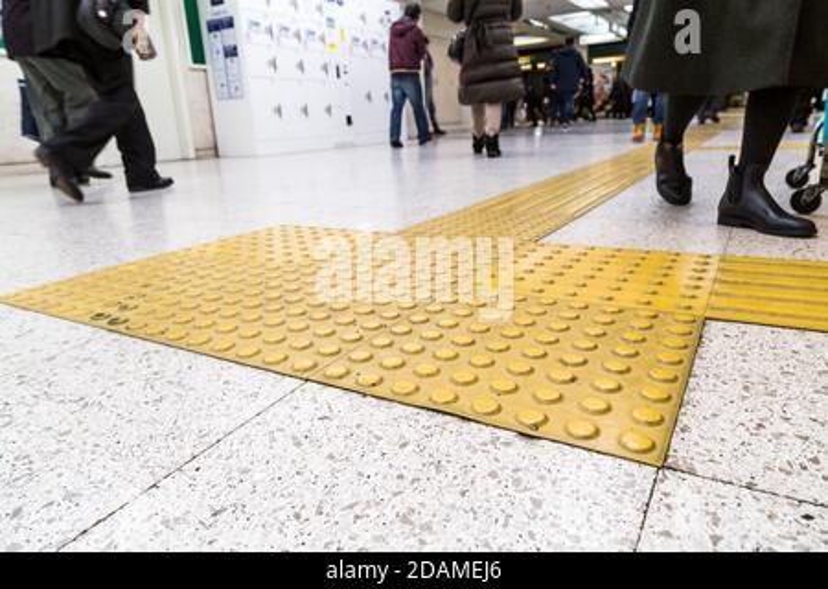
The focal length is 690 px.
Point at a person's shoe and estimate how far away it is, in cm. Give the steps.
Pixel: (759, 205)
Endpoints: (727, 183), (803, 238)
Size in the image = √((803 − 727)² + (238 − 183)²) = 94 px
True size ≈ 25.1 cm
Depth = focal length × true size / size in the image = 690 × 25.1 / 94 = 184.2 cm
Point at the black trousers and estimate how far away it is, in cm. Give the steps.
Pixel: (111, 126)
Endpoints: (111, 61), (127, 184)
Size in the image = √((127 − 111)² + (184 − 61)²) = 124 px
True size ≈ 56.6 cm
Depth = focal length × true size / size in the image = 690 × 56.6 / 124 = 315.0 cm
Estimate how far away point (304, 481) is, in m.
0.903
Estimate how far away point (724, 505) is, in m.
0.840
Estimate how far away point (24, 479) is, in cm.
92.8
